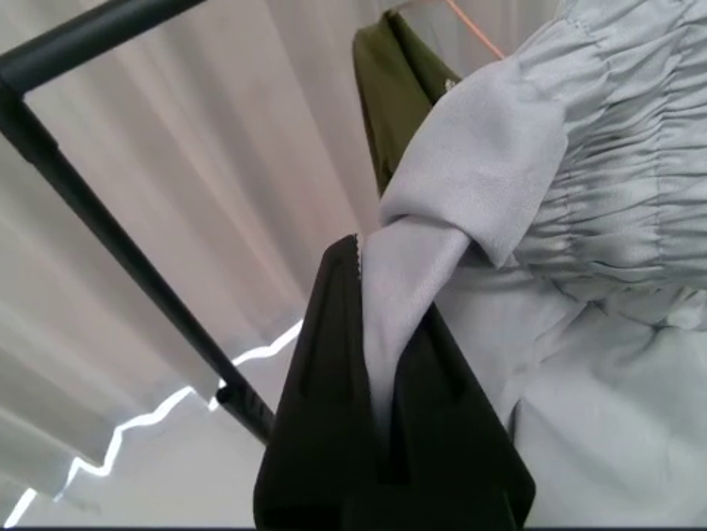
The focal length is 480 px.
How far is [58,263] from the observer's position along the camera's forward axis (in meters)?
1.04

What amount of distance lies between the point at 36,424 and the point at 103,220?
1.21 m

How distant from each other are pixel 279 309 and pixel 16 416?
76.9cm

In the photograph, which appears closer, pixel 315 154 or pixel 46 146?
pixel 46 146

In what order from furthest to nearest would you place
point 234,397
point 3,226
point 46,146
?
point 3,226
point 234,397
point 46,146

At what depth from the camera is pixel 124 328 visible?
4.004 ft

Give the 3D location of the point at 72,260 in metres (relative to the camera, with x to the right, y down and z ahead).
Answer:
(-0.645, -0.012, 1.059)

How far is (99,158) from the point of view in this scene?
1.00 meters

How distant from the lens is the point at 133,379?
54.11 inches

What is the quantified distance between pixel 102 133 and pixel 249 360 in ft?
2.71

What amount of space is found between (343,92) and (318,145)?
0.14 metres

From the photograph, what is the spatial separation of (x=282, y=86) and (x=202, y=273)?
541 millimetres

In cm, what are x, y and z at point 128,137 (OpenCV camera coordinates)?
(-48.3, -27.5, 100.0)

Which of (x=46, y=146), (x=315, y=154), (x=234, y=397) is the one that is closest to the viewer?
(x=46, y=146)

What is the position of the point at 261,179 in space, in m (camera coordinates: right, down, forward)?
(-0.231, -0.216, 1.192)

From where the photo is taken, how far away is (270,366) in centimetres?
149.7

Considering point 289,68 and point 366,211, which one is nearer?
point 289,68

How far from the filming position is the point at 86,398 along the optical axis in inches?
54.00

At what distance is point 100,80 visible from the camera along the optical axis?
0.90 meters

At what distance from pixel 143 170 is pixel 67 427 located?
831 mm

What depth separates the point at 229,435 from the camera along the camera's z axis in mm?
1382

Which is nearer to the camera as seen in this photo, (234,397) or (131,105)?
(234,397)

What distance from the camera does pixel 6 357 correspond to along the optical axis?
1.17 metres
